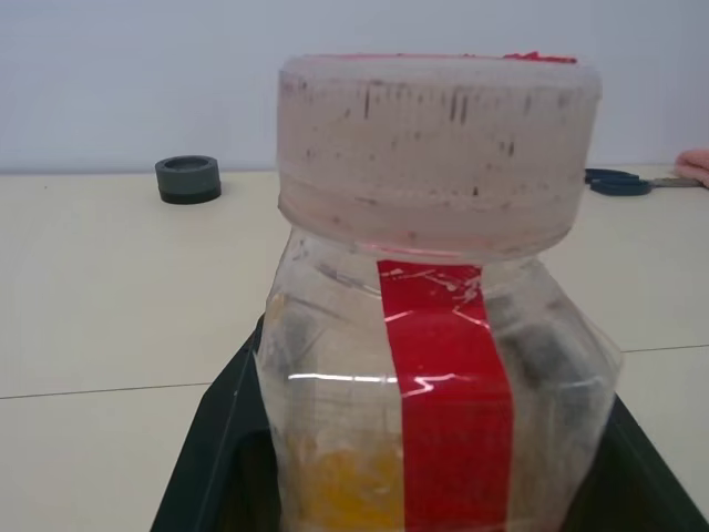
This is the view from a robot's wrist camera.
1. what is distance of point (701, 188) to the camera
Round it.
I'd estimate 52 cm.
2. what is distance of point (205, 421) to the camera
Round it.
I'd estimate 7 cm.
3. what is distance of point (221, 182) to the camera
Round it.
I'd estimate 46 cm.
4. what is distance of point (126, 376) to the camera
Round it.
I'd estimate 23 cm.
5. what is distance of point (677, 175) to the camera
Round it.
I'd estimate 56 cm.
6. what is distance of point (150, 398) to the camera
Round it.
I'd estimate 21 cm.
